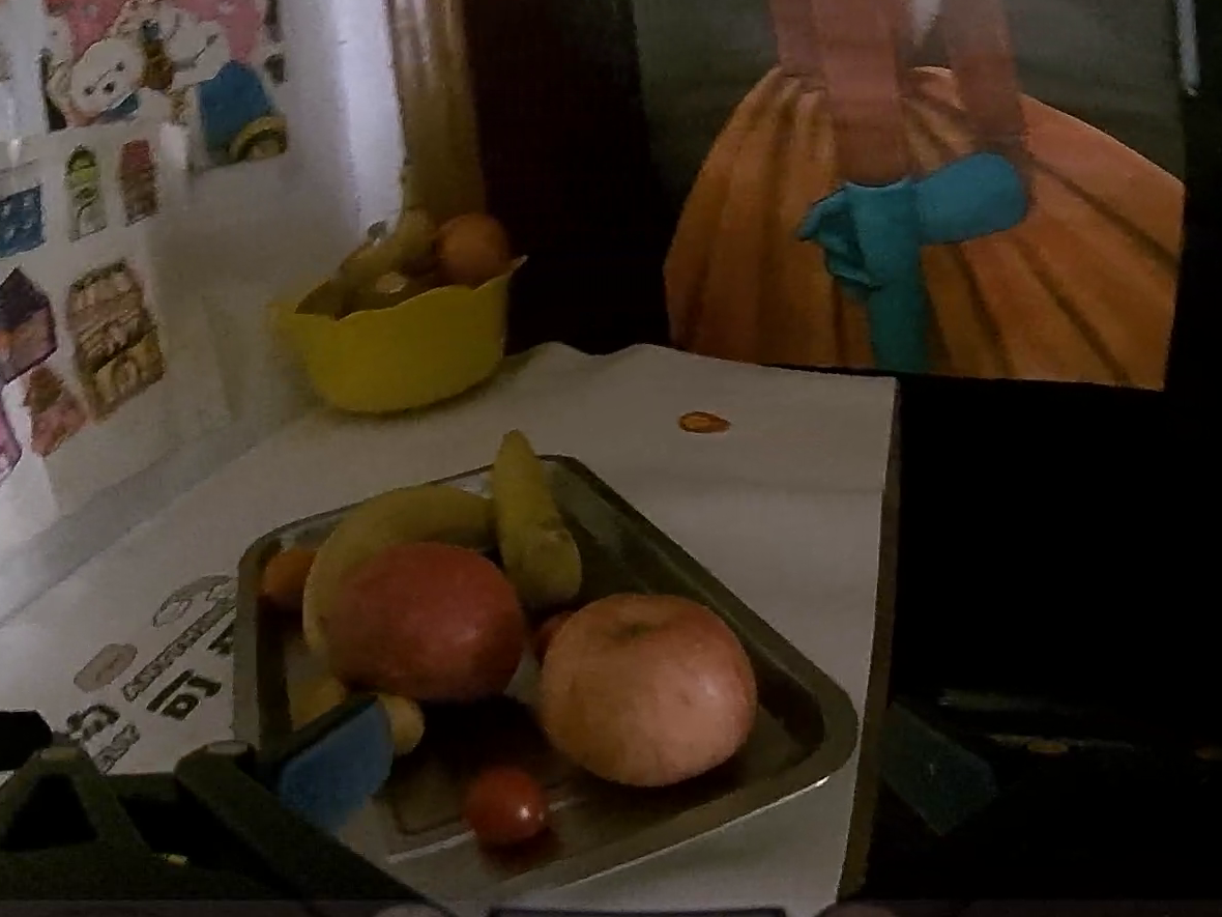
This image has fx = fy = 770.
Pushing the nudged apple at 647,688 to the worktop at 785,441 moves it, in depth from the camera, farther
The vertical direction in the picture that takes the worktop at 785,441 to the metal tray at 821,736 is down.
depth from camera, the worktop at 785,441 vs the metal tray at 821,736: farther
